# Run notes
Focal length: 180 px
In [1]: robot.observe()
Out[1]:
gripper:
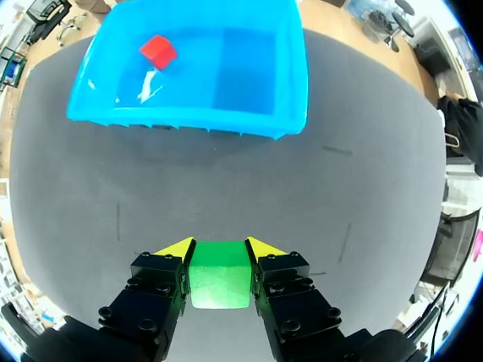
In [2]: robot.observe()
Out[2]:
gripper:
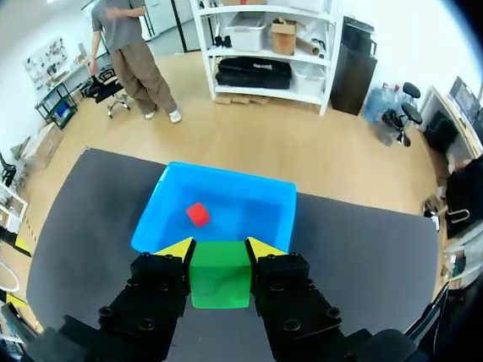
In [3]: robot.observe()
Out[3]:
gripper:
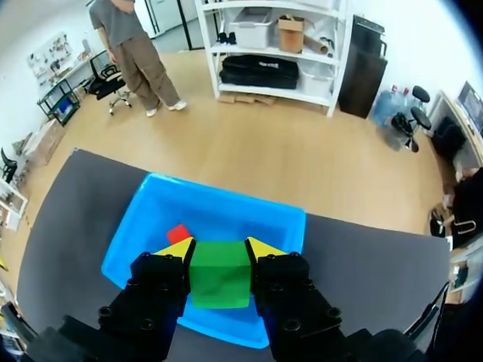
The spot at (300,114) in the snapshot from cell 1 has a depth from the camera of 11.9 centimetres.
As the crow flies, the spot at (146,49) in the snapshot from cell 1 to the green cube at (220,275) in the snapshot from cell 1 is 23.0 centimetres.
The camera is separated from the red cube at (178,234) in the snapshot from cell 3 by 23.1 centimetres.
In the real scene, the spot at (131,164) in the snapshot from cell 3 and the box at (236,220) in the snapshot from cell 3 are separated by 136.2 centimetres, point to point.
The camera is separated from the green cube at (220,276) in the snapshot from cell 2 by 8.6 centimetres.
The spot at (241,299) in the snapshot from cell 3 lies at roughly 8.8 centimetres from the camera.
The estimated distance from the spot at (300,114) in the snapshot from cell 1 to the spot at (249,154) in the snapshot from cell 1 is 8.2 centimetres.
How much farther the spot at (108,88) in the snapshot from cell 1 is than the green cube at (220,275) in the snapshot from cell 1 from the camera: 7.5 centimetres.
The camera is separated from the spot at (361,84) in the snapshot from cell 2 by 117.3 centimetres.
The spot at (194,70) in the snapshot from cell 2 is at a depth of 214.7 centimetres.
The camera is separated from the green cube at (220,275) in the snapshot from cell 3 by 8.5 centimetres.
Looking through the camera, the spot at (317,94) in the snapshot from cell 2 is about 139.3 centimetres away.
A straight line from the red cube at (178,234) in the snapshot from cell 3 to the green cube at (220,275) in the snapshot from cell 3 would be 16.6 centimetres long.
